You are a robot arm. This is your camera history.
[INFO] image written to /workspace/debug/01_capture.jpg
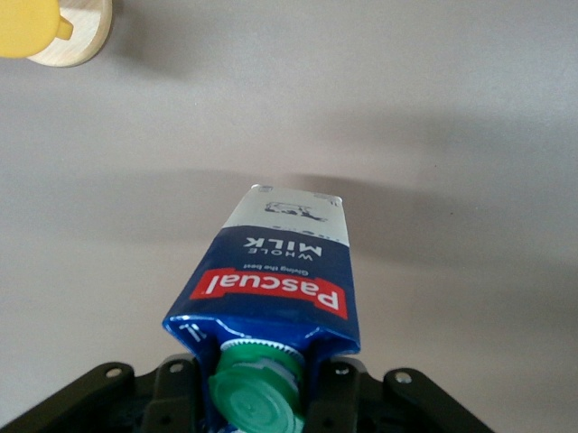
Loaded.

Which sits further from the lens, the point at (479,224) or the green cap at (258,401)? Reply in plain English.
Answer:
My answer is the point at (479,224).
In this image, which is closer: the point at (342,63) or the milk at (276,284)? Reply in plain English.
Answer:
The milk at (276,284) is in front.
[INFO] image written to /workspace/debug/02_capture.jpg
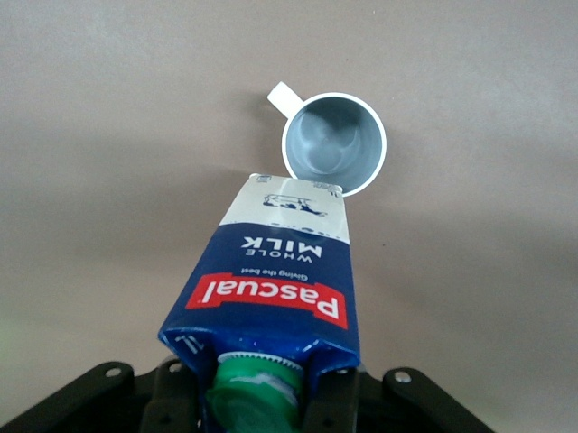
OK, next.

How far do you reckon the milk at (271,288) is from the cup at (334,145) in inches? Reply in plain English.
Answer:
10.5 in
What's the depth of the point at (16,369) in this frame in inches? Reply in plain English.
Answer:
Roughly 18.3 in from the viewpoint.
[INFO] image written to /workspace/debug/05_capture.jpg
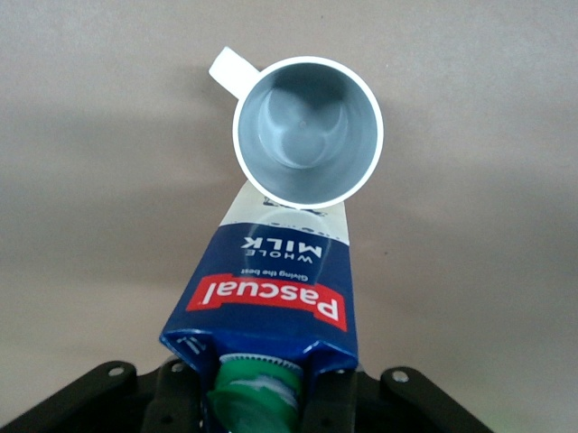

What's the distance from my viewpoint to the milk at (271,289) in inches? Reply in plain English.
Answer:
It's about 4.7 in away.
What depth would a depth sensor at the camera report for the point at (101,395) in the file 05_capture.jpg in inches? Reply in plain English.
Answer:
3.9 in from the camera.
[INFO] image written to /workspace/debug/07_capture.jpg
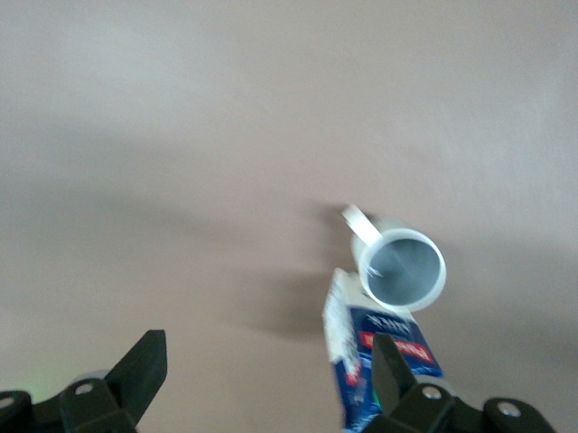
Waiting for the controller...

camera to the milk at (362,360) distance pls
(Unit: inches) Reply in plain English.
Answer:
Depth: 11.1 in.
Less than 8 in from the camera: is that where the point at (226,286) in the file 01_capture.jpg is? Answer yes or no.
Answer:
yes
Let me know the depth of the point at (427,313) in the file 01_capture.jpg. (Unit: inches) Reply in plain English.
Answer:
Estimated at 17.1 in.
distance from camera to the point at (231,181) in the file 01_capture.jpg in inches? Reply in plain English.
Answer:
15.8 in.
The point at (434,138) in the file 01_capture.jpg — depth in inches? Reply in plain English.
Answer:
I'd say 14.4 in.
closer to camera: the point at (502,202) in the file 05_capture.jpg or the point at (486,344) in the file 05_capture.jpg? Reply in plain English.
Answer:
The point at (502,202) in the file 05_capture.jpg, by the look of it.
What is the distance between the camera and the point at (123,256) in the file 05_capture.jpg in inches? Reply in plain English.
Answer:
About 12.7 in.
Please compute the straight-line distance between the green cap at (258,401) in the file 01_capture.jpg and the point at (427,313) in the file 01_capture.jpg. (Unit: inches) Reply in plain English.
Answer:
Straight line: 14.9 in.
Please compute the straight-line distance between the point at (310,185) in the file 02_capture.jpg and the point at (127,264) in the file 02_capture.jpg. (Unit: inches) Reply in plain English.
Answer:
About 12.0 in.
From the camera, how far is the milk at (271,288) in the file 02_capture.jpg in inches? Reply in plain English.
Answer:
That's 4.7 in.
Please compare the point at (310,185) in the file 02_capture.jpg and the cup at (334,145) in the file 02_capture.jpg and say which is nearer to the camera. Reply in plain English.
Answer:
The nearer one is the point at (310,185) in the file 02_capture.jpg.
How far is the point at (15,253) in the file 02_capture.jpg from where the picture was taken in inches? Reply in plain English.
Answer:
About 16.4 in from the camera.
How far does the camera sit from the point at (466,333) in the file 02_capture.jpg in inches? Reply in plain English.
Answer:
Roughly 16.9 in from the viewpoint.
